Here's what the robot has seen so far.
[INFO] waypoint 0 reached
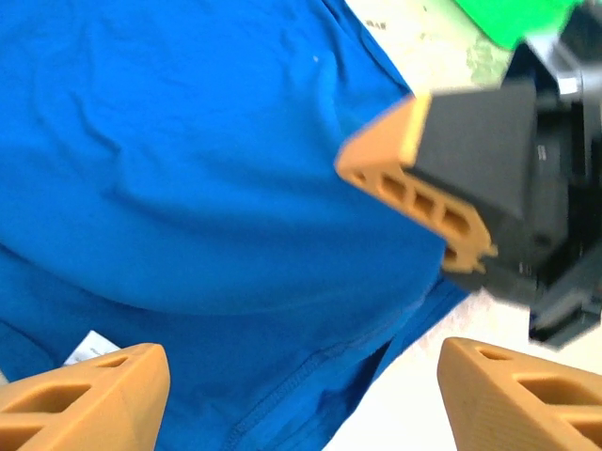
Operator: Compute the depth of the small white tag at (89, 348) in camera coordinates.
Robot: 21.7cm
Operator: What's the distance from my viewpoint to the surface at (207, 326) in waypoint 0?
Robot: 23.8cm
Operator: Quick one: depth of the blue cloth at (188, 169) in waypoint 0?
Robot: 28.2cm
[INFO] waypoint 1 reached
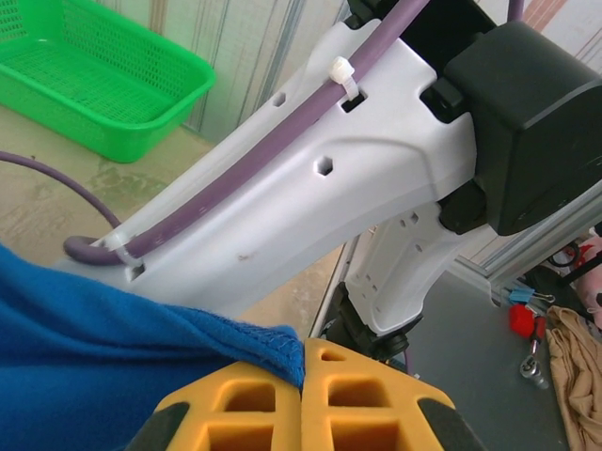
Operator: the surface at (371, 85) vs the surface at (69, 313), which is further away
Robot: the surface at (371, 85)
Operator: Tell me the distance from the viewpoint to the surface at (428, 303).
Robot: 60.3cm
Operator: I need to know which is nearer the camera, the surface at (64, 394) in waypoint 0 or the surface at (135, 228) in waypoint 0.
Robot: the surface at (64, 394) in waypoint 0
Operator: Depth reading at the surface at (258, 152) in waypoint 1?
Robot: 12.6cm
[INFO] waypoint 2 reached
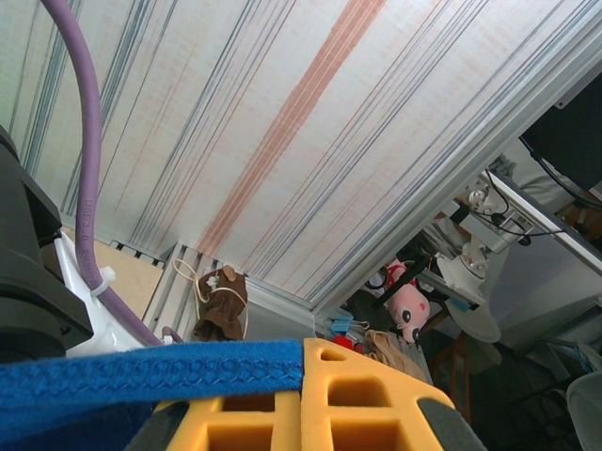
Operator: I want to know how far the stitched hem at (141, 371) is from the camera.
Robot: 6.7cm
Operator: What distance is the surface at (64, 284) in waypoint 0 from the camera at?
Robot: 22.9cm
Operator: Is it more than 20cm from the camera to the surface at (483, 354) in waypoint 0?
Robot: no
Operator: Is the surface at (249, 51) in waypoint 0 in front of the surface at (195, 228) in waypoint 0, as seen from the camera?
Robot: no
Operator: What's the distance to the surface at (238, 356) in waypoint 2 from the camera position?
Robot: 7.0cm
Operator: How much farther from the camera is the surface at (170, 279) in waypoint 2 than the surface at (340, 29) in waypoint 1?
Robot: 43.9cm
